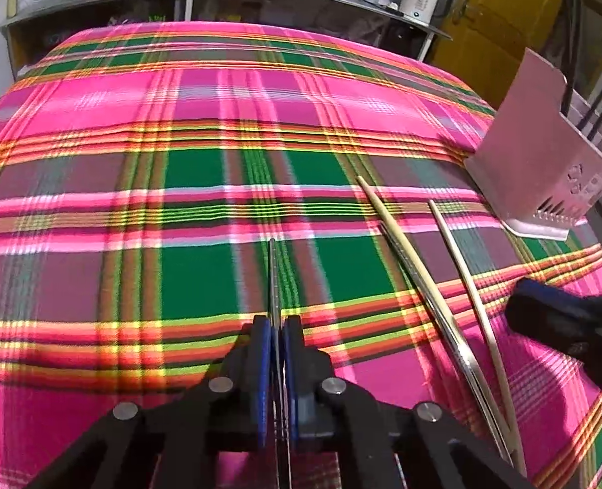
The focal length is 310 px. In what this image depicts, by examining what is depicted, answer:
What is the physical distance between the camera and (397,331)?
144mm

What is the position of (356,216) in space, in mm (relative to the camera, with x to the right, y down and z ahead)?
(33, -17, 183)

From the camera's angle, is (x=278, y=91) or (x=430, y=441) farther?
(x=278, y=91)

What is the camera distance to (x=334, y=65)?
332 millimetres

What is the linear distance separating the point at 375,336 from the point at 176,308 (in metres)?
0.092

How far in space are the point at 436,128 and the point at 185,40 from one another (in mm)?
322

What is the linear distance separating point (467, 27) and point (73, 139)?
1.695 meters

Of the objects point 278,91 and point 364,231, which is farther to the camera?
point 278,91

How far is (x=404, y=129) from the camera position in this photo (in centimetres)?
27.0

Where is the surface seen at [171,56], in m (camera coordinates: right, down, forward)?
(-0.137, -0.206, 0.269)

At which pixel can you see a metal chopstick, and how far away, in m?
[274, 275], 0.143 m

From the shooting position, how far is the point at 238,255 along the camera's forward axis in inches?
5.77

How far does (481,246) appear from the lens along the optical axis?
0.199 meters

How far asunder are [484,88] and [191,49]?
1.834 metres

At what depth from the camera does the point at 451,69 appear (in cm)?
129.6

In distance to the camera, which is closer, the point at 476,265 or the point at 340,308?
the point at 340,308

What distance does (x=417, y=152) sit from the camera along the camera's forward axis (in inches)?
9.82

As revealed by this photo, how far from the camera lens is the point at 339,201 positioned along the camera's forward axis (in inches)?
7.32
